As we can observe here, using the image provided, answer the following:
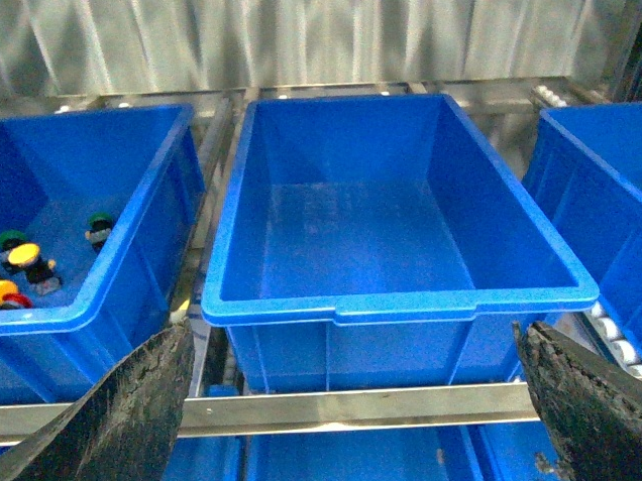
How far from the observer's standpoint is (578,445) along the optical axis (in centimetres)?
7.9

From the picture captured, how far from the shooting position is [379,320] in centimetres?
34.3

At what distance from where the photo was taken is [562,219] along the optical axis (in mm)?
621

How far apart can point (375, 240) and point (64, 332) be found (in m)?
0.47

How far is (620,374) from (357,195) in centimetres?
73.0

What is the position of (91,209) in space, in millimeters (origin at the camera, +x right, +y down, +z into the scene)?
(-450, -61, 782)

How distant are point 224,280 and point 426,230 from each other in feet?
1.38

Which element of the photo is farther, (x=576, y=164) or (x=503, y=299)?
(x=576, y=164)

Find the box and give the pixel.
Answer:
(401, 299)

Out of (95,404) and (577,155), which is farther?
(577,155)

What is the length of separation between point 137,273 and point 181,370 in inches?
16.36

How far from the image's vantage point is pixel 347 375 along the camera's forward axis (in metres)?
0.44

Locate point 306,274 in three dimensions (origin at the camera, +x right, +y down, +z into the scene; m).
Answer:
(-0.023, 0.054, 0.625)

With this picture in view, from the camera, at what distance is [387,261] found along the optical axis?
0.64m

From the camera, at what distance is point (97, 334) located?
0.38 metres

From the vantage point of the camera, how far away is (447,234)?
0.69 metres

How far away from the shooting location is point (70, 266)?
0.65 m

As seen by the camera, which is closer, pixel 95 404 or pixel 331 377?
pixel 95 404
